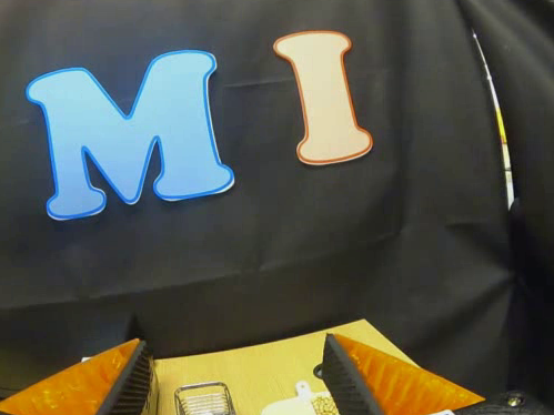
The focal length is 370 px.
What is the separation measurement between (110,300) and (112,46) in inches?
21.37

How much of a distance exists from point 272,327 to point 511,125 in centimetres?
70.7

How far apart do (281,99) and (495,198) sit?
21.14 inches

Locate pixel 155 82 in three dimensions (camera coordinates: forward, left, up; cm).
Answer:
(57.2, 21.1, 25.4)

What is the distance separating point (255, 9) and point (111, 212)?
530 millimetres

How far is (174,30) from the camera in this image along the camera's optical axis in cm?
56.7

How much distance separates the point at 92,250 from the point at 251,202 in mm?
311

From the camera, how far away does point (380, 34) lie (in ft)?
2.23

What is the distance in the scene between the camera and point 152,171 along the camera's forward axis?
59.5cm

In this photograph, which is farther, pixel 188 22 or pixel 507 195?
pixel 507 195

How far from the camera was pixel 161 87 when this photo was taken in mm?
576

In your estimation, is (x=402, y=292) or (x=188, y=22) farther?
(x=402, y=292)

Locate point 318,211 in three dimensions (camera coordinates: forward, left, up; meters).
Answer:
(0.690, -0.081, -0.009)

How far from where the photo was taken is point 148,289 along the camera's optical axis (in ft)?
2.01

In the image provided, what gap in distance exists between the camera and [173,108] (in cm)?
58.9

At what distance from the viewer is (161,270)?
24.32 inches

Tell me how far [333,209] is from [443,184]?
0.865 feet

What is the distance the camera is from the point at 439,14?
658 millimetres

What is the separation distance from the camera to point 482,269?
0.72 metres

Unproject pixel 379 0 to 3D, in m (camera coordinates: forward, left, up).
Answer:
(0.669, -0.258, 0.534)
